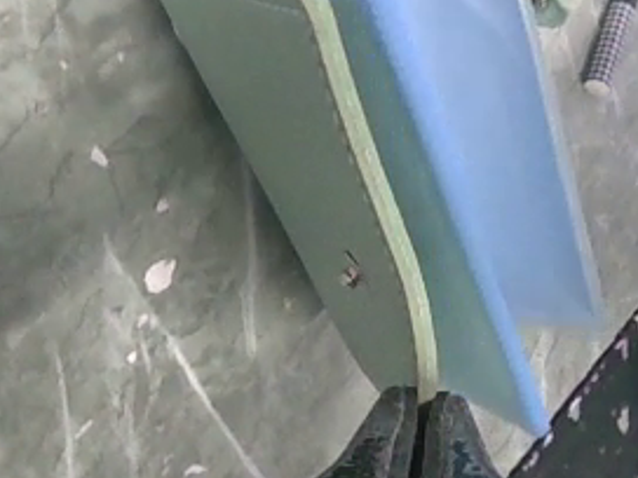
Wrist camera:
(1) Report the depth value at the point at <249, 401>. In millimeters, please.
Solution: 228 mm.
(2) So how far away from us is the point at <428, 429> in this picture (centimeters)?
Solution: 12.1 cm.
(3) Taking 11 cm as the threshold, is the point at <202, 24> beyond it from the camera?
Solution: Yes.
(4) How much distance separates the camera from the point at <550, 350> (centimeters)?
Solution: 32.1 cm.
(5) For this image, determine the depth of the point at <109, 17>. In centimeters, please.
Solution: 19.8 cm.
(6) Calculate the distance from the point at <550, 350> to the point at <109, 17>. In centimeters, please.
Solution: 19.4 cm.
